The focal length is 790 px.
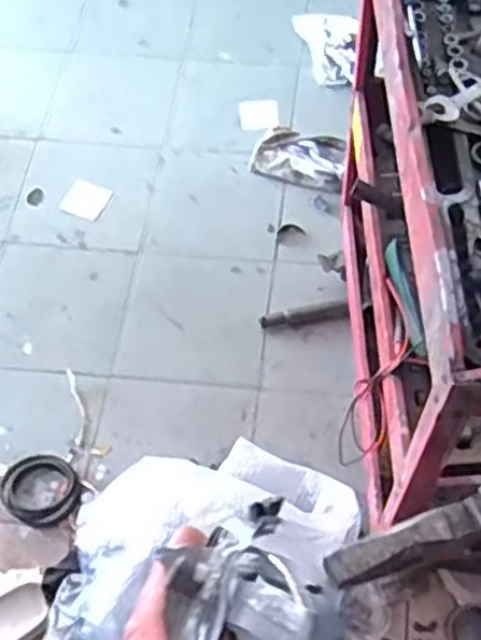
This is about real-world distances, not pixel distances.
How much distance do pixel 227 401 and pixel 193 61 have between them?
0.930 metres

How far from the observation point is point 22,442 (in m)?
1.551

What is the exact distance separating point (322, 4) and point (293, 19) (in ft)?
0.334

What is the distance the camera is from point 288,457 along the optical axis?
4.898ft

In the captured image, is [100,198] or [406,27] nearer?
[406,27]

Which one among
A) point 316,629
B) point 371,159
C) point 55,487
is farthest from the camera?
point 55,487

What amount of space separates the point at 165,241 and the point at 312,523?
722mm

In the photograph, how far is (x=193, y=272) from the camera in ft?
5.654

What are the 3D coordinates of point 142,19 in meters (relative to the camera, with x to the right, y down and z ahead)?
(-0.255, -0.786, 2.086)

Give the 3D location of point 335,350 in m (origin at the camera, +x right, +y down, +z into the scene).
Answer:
(0.196, 0.062, 1.627)

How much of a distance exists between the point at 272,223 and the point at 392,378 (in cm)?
79.1

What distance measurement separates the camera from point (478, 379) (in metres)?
0.690

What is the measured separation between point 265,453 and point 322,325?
0.307 meters

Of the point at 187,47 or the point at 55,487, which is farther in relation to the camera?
the point at 187,47

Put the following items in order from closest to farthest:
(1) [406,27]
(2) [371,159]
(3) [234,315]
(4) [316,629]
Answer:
(4) [316,629] → (1) [406,27] → (2) [371,159] → (3) [234,315]

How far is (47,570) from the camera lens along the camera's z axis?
1.409 meters

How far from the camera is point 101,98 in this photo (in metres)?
1.974

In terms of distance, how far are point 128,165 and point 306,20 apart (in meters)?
0.631

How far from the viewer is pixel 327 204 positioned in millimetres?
1763

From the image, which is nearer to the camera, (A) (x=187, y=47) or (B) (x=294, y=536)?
(B) (x=294, y=536)

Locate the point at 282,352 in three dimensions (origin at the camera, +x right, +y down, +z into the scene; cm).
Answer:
(8.7, 6.6, 162.8)

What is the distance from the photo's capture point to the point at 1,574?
1.436m

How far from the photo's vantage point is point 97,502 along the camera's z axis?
133.7 centimetres
